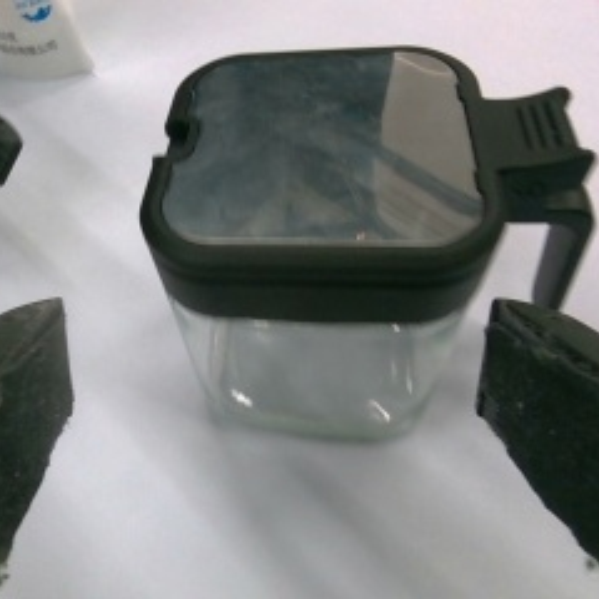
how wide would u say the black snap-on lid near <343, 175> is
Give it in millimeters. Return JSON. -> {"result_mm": 93}
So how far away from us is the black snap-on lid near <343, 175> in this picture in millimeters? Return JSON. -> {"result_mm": 116}
